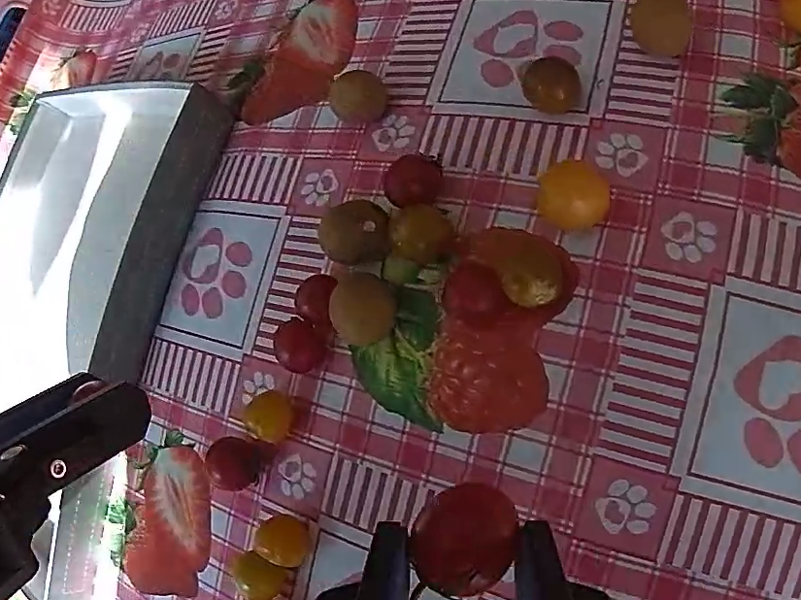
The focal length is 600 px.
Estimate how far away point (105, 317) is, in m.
0.241
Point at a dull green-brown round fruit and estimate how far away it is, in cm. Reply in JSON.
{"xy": [353, 229], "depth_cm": 21.2}
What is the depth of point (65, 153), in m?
0.335
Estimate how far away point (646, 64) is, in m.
0.198
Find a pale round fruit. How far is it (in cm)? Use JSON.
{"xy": [661, 19], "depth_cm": 17.7}
